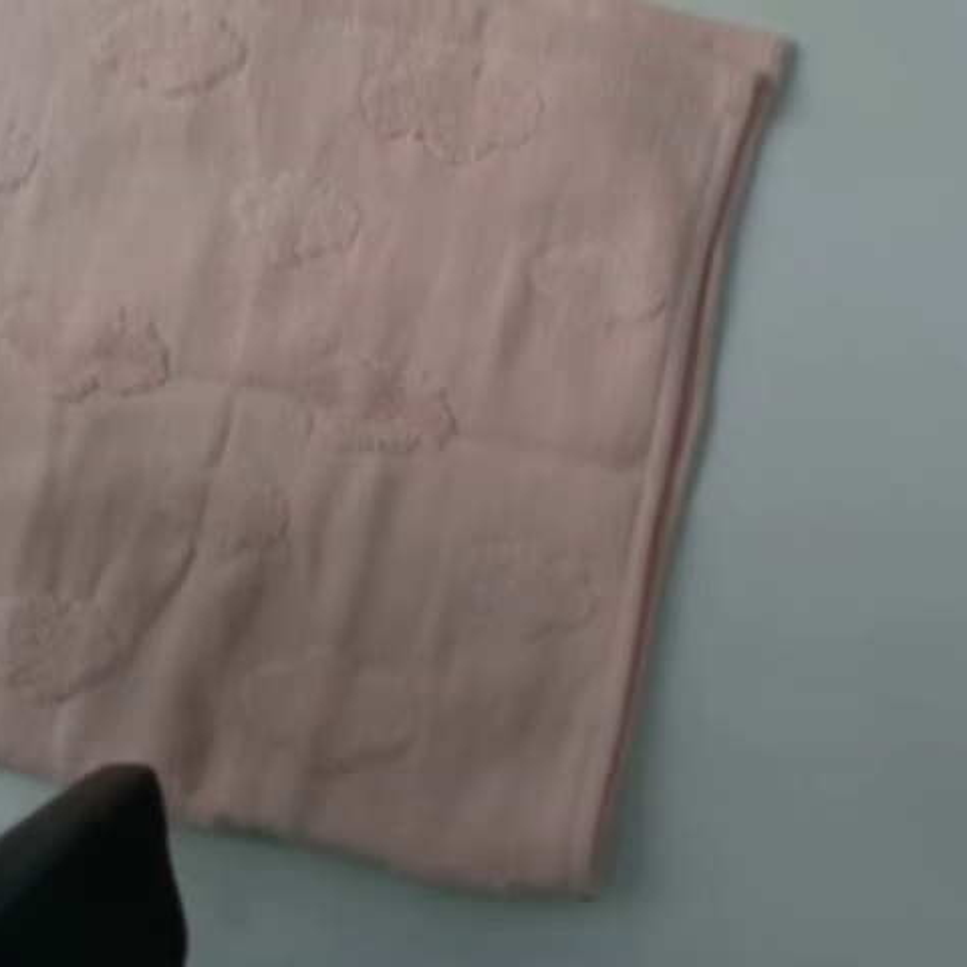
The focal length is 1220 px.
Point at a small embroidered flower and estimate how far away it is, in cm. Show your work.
Pixel: (164, 49)
Endpoints: (95, 50), (246, 50)
Size in pixels = 246 - 95 = 151 px
Actual size ≈ 4.5 cm
Distance from the camera = focal length × actual size / size in pixels = 1220 × 4.5 / 151 = 36.4 cm
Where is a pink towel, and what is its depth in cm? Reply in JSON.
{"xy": [339, 287], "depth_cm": 35.8}
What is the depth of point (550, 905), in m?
0.339
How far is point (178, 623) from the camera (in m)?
0.353
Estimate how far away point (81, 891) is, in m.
0.107
